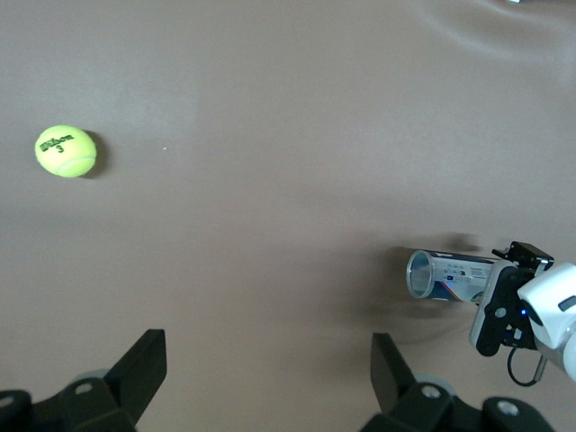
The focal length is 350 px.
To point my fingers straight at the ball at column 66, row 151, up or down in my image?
Up.

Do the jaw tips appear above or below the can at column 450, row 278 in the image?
Below.

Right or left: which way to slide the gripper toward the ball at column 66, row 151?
Left.

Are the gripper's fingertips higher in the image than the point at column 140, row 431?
Yes.

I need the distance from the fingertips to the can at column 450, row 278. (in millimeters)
415 millimetres.

